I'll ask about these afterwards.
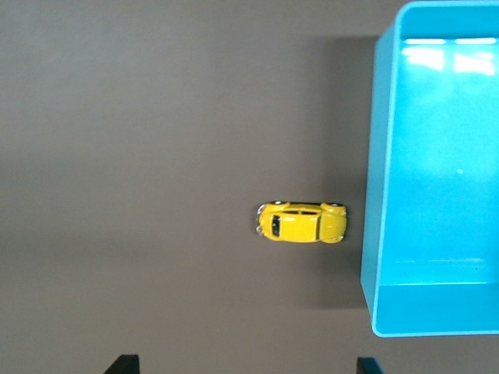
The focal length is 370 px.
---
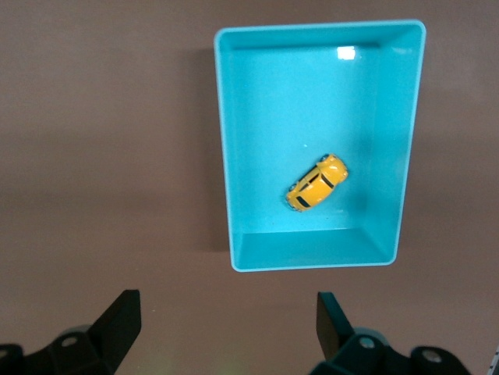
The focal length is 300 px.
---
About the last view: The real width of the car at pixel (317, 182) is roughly 1.9in.
